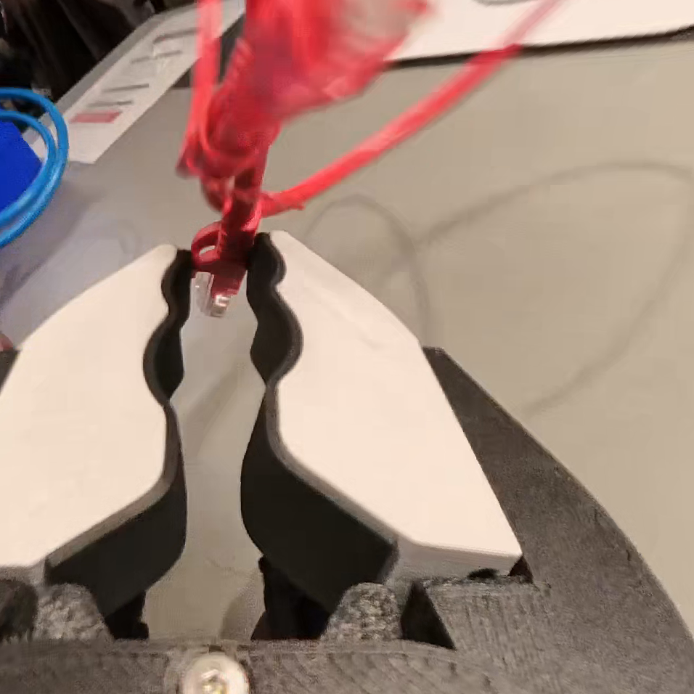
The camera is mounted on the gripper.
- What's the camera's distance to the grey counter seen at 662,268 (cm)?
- That's 21.1 cm.
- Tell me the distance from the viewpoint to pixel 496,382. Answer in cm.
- That's 20.8 cm.
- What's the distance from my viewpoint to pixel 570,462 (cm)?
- I'd say 18.4 cm.
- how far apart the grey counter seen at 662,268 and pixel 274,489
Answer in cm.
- approx 17.8 cm
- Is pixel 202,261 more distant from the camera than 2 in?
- yes
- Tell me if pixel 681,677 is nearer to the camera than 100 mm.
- yes
